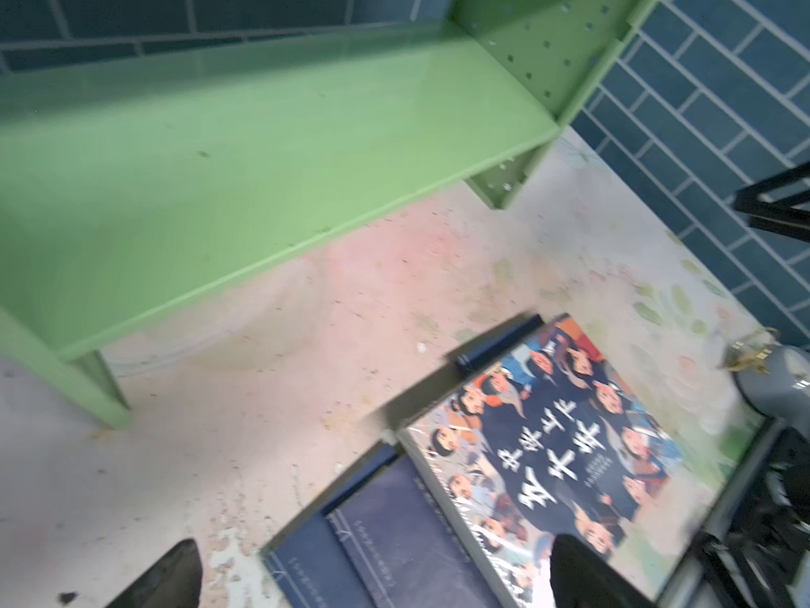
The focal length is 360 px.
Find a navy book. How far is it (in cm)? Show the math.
Pixel: (428, 589)
Edge pixels: (373, 597), (460, 543)
Size in pixels = sqrt((460 - 373)**2 + (597 - 543)**2) = 102 px
Actual size ~ 7.9 cm
Distance = focal length * actual size / size in pixels = 360 * 7.9 / 102 = 27.9 cm
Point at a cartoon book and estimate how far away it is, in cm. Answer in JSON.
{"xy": [541, 454], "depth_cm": 32.0}
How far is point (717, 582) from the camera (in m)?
0.352
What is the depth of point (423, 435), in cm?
29.7
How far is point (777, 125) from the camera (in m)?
0.519
